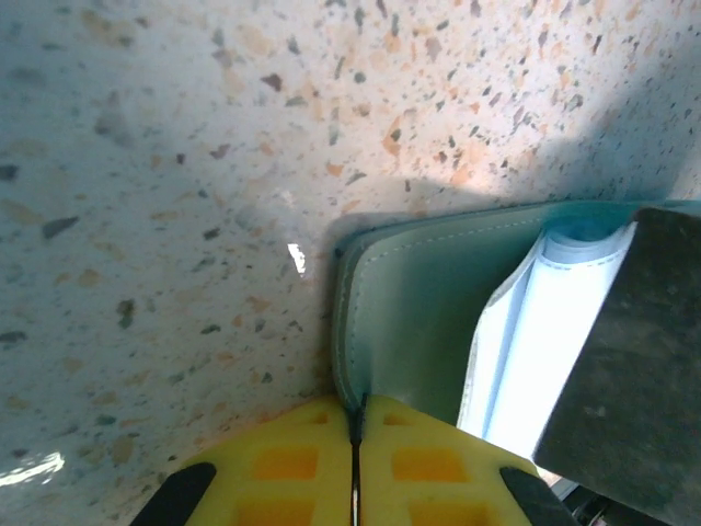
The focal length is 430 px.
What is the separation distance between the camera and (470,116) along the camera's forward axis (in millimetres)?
78

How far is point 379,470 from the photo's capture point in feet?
0.200

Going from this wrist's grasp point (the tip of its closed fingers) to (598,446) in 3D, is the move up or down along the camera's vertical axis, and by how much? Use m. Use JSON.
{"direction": "down", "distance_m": 0.019}

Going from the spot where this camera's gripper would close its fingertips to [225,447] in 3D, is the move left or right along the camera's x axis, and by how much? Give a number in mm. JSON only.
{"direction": "left", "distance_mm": 21}

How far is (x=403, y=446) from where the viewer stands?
68 mm

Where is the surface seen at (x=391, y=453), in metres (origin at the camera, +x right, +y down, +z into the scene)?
(0.006, 0.030, 0.066)

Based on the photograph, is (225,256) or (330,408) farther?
(330,408)

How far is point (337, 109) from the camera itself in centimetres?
6.1

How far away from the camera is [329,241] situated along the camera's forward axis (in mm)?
71

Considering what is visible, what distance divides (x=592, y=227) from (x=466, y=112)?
56mm

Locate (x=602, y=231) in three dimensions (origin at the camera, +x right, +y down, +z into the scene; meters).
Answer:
(0.065, -0.008, 0.109)

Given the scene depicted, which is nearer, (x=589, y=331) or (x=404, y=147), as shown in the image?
(x=404, y=147)

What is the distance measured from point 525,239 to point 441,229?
3.1 centimetres

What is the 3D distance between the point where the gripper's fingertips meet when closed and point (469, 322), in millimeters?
35

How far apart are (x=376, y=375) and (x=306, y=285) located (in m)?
0.028

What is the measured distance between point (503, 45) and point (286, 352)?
0.067 meters

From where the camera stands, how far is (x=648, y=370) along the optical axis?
0.352 ft

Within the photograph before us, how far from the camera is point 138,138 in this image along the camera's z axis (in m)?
0.048

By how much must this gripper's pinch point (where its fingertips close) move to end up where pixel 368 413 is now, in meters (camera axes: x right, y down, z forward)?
(0.002, -0.006, -0.014)

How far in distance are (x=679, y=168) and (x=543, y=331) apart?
0.099 m

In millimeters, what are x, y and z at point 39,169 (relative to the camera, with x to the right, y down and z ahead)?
(-32, -10, 44)

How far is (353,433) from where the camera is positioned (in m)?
0.072

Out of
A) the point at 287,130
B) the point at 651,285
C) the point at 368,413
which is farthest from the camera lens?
the point at 651,285

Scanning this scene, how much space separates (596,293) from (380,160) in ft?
0.219

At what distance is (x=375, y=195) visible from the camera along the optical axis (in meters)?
0.073

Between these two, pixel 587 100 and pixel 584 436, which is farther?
pixel 584 436

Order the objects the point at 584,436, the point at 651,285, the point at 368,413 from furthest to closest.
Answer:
the point at 584,436
the point at 651,285
the point at 368,413
